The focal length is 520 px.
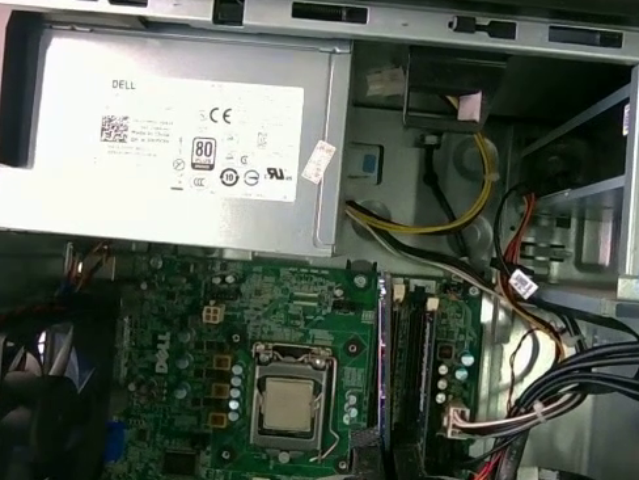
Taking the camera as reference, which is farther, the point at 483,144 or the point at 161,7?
the point at 483,144

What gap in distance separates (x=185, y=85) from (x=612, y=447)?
344mm

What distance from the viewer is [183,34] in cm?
19.6

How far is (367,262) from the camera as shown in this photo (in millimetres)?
339

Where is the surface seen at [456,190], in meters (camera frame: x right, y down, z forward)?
(0.090, -0.032, 0.338)

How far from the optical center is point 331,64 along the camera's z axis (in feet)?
0.635

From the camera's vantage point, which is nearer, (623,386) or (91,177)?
(91,177)

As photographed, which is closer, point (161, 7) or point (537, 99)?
point (161, 7)

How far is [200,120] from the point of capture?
0.643 ft

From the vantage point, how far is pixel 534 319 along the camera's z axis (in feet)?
1.000

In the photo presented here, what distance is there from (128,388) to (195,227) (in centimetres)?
18.8

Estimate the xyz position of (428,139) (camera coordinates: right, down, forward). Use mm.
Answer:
(71, -65, 336)

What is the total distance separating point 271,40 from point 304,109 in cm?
2.8

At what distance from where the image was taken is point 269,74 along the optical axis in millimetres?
194

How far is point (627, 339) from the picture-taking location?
0.890ft

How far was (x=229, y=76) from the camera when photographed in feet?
0.641

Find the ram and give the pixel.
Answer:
(386, 361)

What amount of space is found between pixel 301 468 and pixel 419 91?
0.247 metres
